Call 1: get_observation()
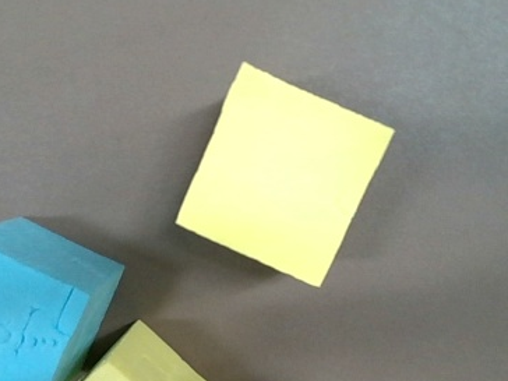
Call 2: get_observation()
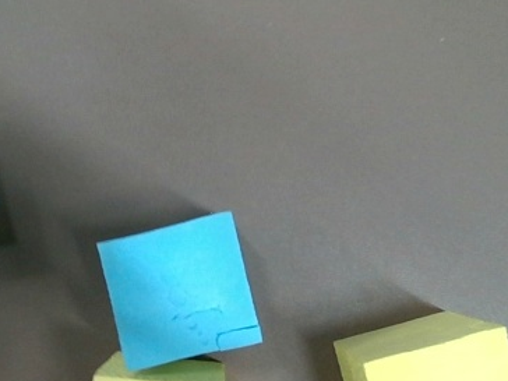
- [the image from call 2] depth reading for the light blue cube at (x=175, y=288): 9.2 inches
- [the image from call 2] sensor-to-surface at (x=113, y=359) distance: 10.3 inches
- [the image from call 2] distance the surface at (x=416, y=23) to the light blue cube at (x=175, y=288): 7.8 inches
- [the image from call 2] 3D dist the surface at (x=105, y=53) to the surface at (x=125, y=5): 1.2 inches
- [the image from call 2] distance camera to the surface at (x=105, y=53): 11.9 inches
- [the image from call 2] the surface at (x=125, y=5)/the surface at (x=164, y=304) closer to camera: The surface at (x=164, y=304)
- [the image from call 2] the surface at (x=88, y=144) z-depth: 11.6 inches
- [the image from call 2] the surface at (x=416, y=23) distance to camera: 12.3 inches
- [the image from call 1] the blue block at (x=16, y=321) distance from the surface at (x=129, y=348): 2.0 inches
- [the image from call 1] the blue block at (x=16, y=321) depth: 8.0 inches
